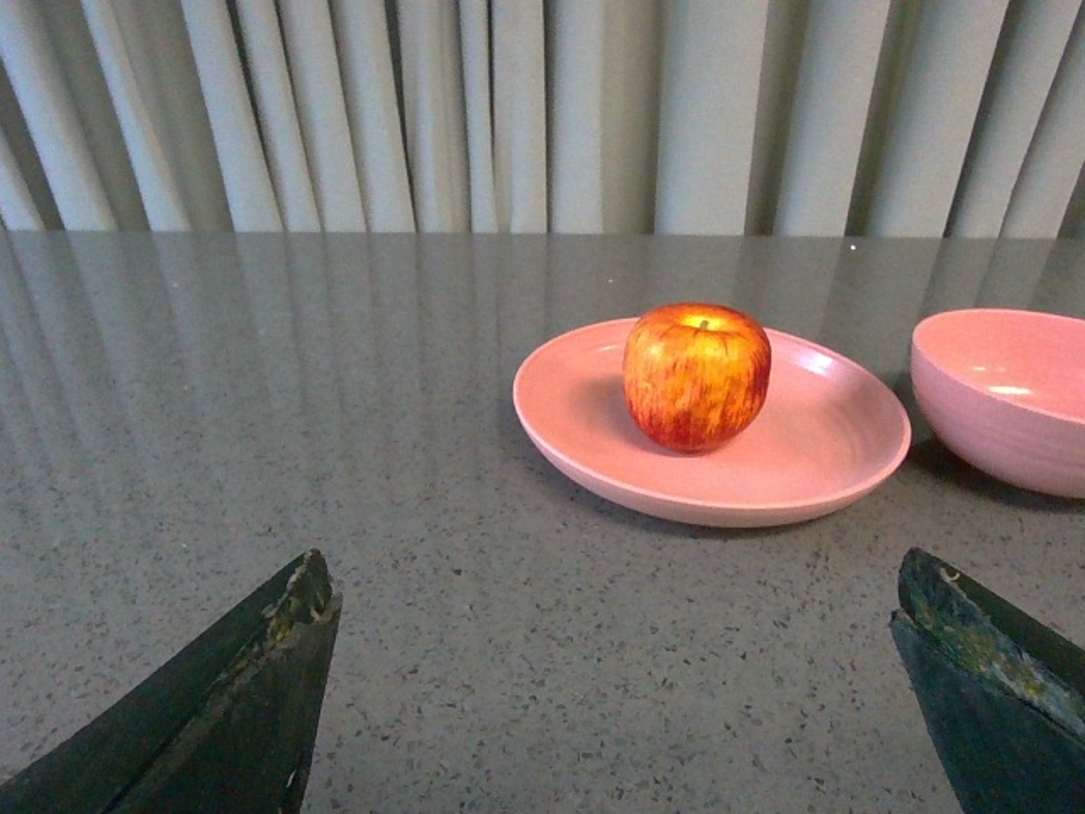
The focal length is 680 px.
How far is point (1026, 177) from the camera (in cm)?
69.6
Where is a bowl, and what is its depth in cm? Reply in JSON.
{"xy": [995, 372], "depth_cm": 37.5}
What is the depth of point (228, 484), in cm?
31.4
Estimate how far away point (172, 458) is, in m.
0.33
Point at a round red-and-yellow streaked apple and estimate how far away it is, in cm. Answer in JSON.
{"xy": [699, 356], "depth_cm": 29.4}
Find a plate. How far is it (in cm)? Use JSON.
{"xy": [831, 433], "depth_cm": 34.5}
